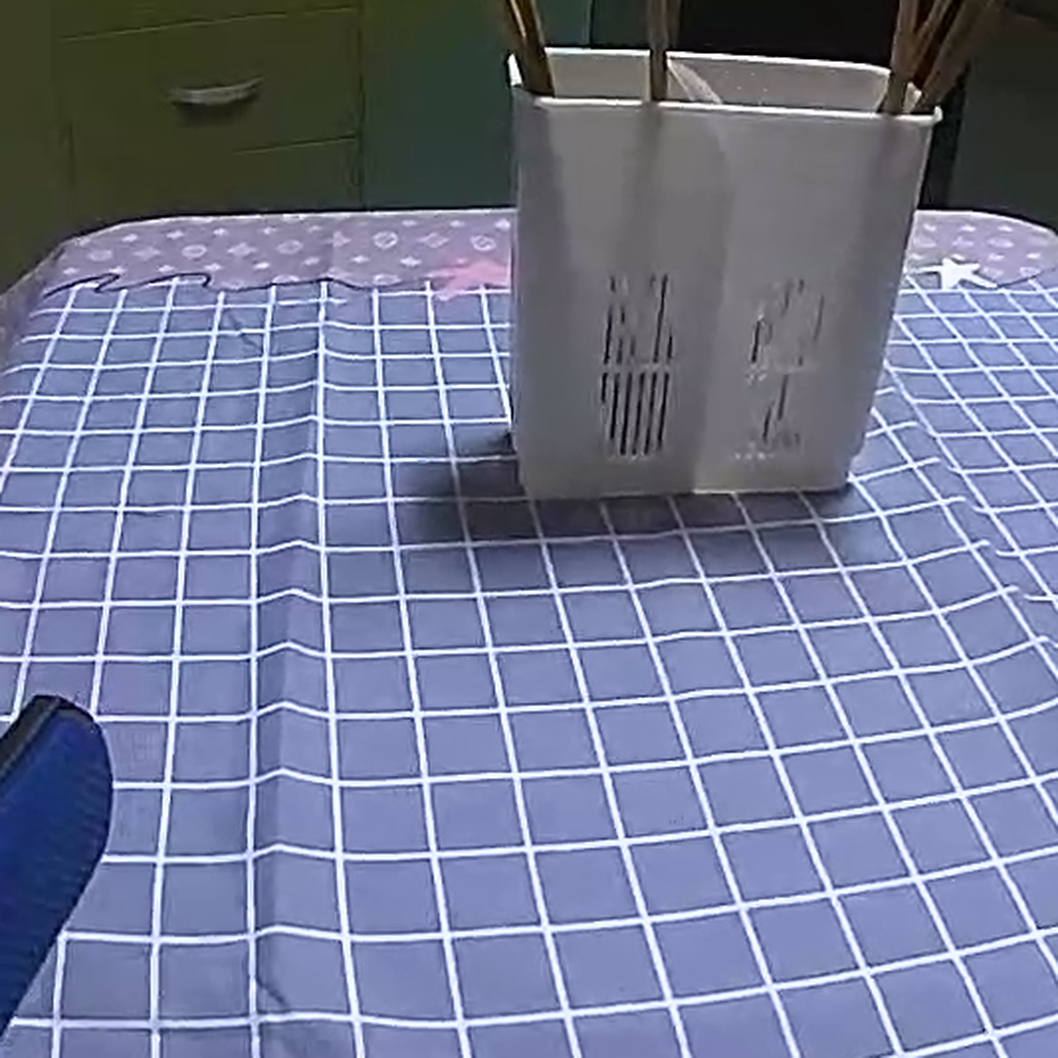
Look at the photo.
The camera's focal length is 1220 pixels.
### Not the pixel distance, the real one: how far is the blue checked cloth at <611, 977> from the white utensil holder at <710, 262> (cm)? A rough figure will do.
24 centimeters

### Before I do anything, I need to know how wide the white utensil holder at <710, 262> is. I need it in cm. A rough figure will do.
14 centimeters

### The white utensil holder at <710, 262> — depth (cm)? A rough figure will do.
42 centimeters

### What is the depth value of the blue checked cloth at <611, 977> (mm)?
286 millimeters

